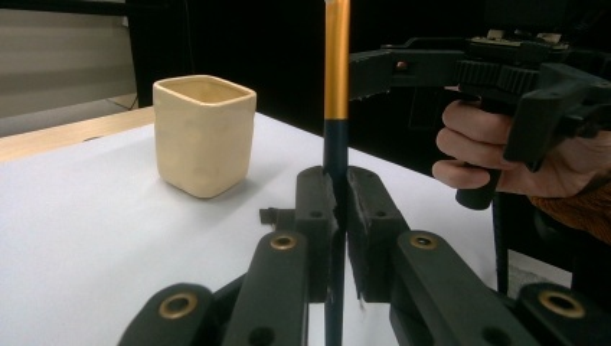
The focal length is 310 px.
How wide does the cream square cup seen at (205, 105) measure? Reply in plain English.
Probably around 0.097m.
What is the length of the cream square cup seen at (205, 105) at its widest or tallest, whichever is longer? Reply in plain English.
It comes to about 0.138m.
